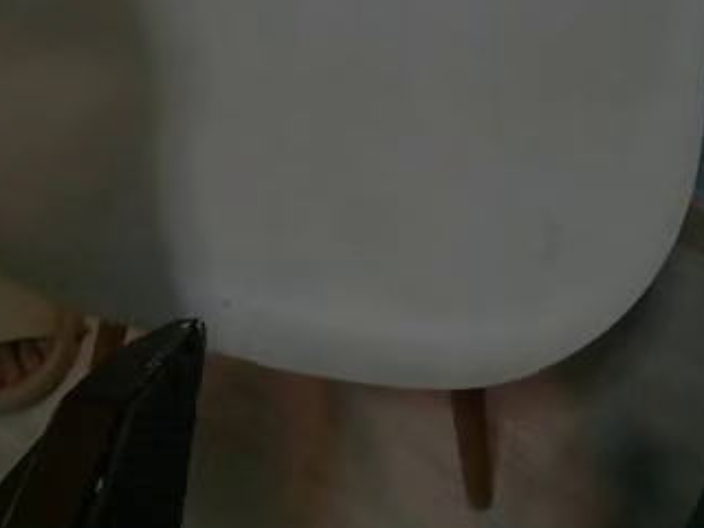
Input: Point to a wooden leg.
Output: (474, 447)
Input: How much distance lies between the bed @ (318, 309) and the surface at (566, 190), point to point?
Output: Not in view.
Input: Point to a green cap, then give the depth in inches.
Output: Not in this picture.
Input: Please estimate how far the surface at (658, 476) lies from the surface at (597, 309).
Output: About 18.4 in.
